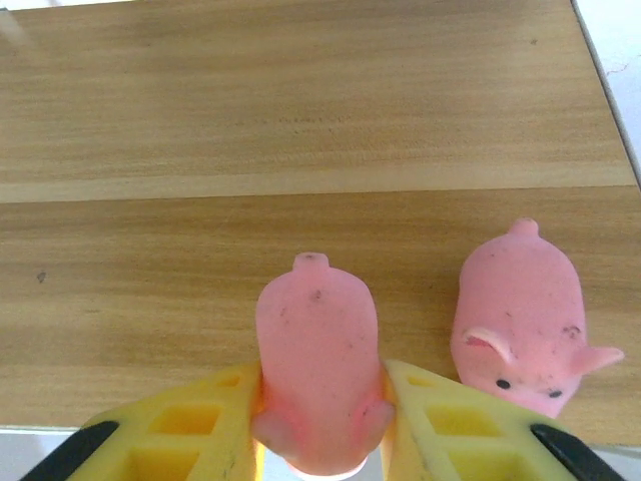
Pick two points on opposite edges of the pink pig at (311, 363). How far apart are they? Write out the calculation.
Actual span ≈ 2.6 cm
Edge pixels: (260, 362), (381, 366)
Span in the image = √((381 - 260)² + (366 - 362)²) = 121 px
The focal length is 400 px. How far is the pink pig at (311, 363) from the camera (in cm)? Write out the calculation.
Distance from the camera = focal length × actual span / span in the image = 400 × 2.6 / 121 = 8.6 cm
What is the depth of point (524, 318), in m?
0.09
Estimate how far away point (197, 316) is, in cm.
12.6
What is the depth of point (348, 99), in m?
0.16
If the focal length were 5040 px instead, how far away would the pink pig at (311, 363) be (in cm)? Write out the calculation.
Distance from the camera = focal length × actual span / span in the image = 5040 × 2.6 / 121 = 108.3 cm
